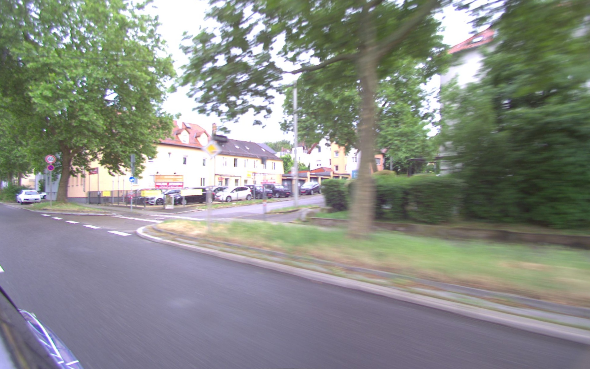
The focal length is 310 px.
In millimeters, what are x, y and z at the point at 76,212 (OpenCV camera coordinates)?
(-14058, 1842, 20150)

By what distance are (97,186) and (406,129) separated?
35041 millimetres

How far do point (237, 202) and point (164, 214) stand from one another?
1076cm

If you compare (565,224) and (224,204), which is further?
(224,204)

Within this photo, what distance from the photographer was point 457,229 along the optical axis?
9787 mm

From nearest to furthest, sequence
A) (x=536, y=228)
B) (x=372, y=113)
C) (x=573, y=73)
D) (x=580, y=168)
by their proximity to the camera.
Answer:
1. (x=573, y=73)
2. (x=372, y=113)
3. (x=580, y=168)
4. (x=536, y=228)

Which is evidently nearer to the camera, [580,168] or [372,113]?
[372,113]

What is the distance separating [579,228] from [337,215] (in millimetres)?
8110

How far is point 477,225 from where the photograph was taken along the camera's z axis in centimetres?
982

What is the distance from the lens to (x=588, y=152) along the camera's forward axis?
26.1ft

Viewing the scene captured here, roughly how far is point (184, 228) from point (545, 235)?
10.4 metres

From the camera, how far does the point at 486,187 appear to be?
9.88 m

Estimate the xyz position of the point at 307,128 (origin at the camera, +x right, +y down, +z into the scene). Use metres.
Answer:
(1.35, -4.16, 23.94)

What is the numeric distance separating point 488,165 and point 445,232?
8.80ft

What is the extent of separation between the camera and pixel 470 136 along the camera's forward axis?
9832 millimetres

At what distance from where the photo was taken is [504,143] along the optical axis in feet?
34.4

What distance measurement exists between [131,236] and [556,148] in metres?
13.0

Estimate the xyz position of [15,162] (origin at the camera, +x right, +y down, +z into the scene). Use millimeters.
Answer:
(-30672, -2266, 34155)

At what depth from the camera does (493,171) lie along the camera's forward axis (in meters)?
9.76

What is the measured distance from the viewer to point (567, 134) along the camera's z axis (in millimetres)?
8325

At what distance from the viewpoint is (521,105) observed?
36.5ft

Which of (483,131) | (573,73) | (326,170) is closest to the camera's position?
(573,73)
